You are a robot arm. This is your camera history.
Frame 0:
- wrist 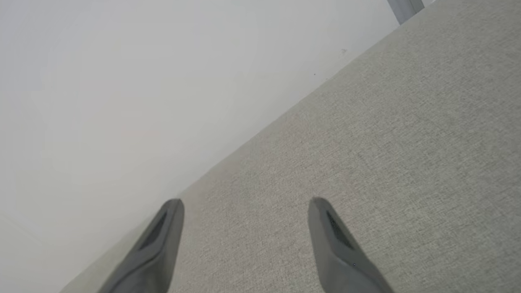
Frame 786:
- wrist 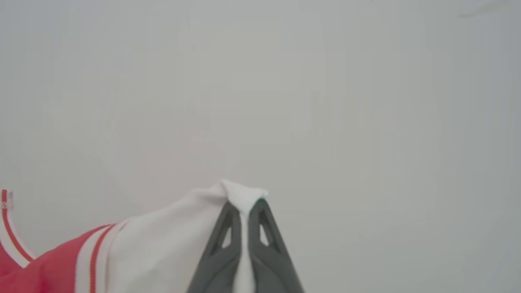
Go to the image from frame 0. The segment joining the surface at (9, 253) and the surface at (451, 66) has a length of 1.01 m.
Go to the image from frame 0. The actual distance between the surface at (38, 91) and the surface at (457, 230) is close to 0.68 m.
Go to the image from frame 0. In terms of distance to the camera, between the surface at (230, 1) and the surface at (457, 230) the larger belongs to the surface at (230, 1).
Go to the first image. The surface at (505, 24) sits 0.29 m from the camera.
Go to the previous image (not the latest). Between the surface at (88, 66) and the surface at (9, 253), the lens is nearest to the surface at (88, 66).
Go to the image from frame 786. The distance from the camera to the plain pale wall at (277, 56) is 0.36 m.
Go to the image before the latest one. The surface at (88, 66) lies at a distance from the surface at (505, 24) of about 0.60 m.
